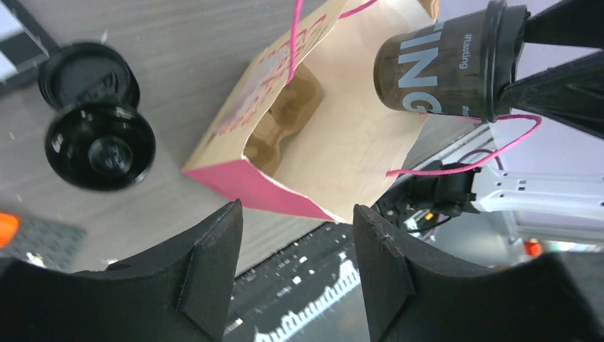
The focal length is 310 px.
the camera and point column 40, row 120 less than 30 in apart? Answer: yes
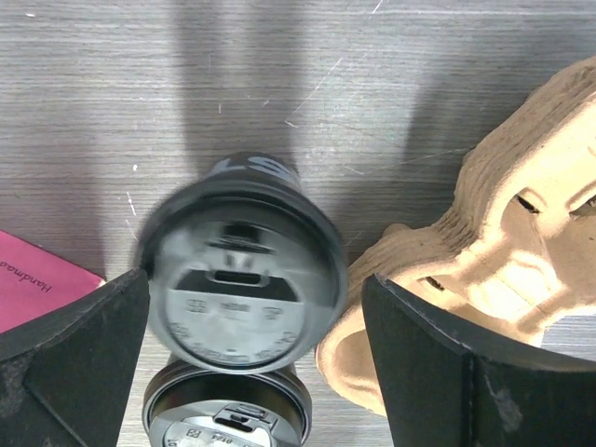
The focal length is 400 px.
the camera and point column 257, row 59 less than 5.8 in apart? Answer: no
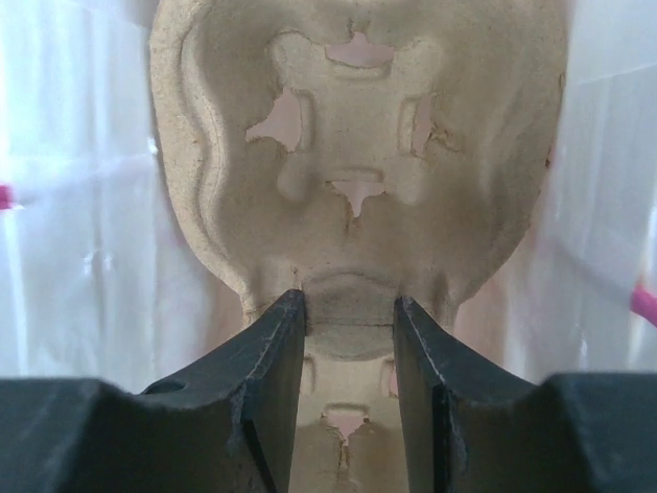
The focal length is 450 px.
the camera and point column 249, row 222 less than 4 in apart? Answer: no
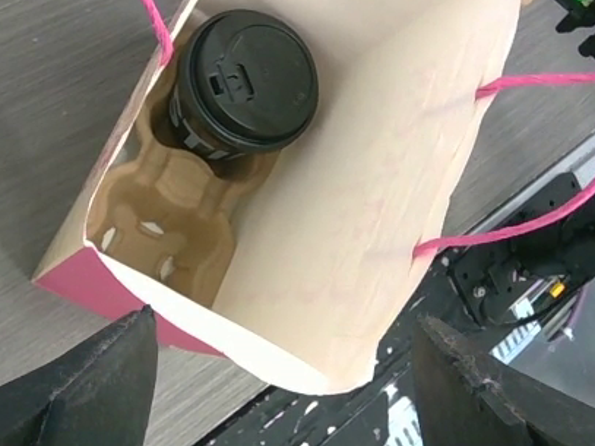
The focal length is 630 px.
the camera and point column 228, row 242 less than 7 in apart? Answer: no
